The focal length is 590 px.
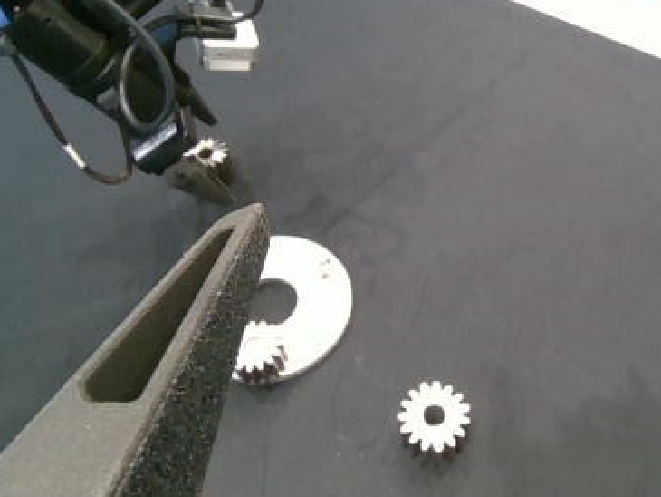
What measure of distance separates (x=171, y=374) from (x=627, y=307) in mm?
466

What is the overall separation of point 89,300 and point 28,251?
0.093 meters

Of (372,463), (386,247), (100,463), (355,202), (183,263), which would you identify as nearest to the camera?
(100,463)

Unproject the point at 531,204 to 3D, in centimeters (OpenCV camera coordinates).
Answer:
(19.2, -4.3, 54.1)

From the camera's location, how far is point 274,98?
0.677m

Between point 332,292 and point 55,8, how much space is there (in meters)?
0.281

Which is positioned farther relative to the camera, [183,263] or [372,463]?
[372,463]

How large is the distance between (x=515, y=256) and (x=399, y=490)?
22.3 cm

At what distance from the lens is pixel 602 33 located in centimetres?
67.8

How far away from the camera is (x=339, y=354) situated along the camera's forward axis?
480mm

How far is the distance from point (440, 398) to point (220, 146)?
13.49 inches

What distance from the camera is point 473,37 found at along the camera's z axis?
70.1cm

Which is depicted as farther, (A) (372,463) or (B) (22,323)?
(B) (22,323)

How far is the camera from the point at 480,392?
1.451 feet

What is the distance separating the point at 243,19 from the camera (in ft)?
1.628

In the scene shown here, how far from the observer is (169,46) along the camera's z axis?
1.553ft

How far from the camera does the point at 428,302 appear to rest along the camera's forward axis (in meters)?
0.496

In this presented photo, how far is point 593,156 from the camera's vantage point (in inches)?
22.23

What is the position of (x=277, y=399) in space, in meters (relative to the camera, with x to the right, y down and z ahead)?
(-0.038, 0.117, 0.466)

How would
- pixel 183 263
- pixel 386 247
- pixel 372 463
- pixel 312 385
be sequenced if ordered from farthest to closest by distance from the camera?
pixel 386 247
pixel 312 385
pixel 372 463
pixel 183 263

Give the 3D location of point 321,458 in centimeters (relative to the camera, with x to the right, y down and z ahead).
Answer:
(-0.5, 15.2, 43.4)

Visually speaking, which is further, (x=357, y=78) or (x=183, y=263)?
(x=357, y=78)

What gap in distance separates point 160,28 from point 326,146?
20.9cm
